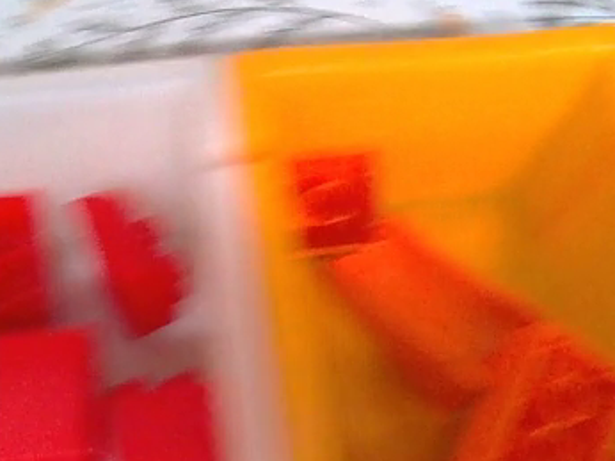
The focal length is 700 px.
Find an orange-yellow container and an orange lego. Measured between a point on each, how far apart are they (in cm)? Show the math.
Orange-yellow container: at (532, 153), depth ≈ 23.3 cm
Orange lego: at (441, 319), depth ≈ 21.5 cm
Offset across the image ≈ 6.6 cm
Depth offset = 23.3 - 21.5 = 1.8 cm
Distance = √(offset across the image² + depth offset²) = √(6.6² + 1.8²) = 6.8 cm
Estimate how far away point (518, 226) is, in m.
0.248
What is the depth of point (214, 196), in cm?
17.6
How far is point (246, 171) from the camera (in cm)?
17.9
